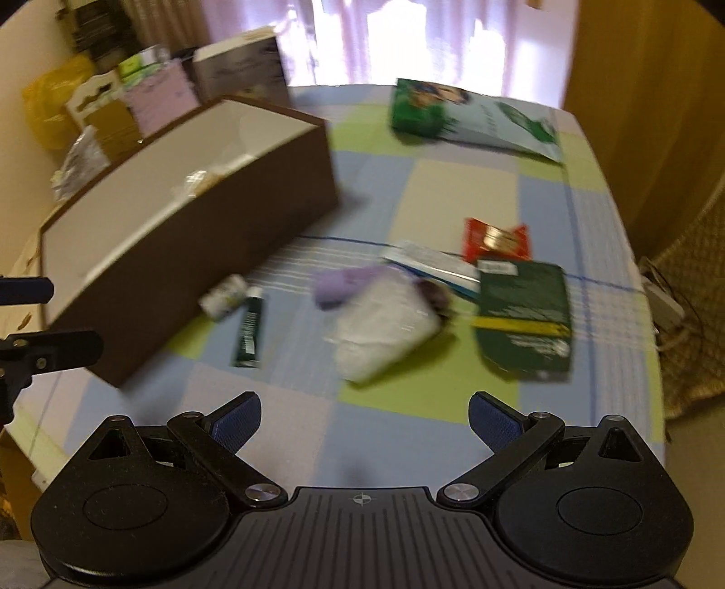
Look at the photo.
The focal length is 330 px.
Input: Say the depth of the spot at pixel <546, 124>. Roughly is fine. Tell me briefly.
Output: The camera is separated from the spot at pixel <546, 124> by 46 cm.
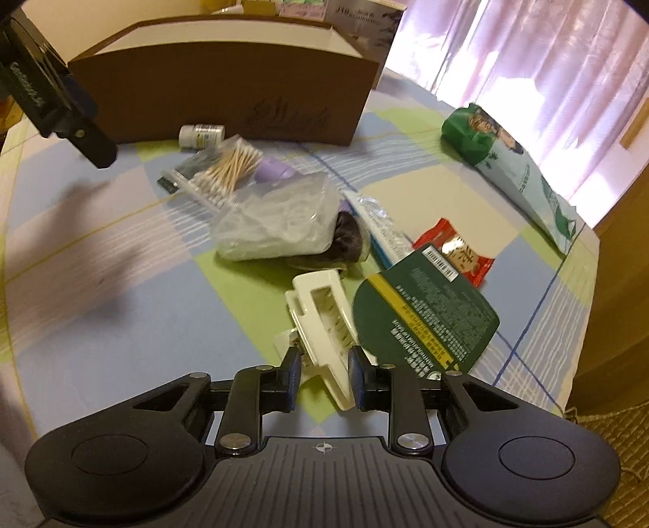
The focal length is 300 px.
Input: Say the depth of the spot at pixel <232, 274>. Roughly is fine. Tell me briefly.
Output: The camera is separated from the spot at pixel <232, 274> by 22 cm.
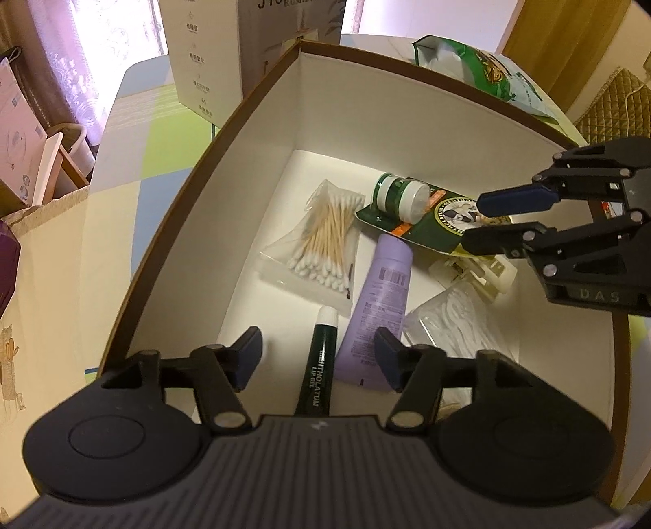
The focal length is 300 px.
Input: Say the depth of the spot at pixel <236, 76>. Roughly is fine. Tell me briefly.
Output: The camera is separated from the spot at pixel <236, 76> by 21 cm.
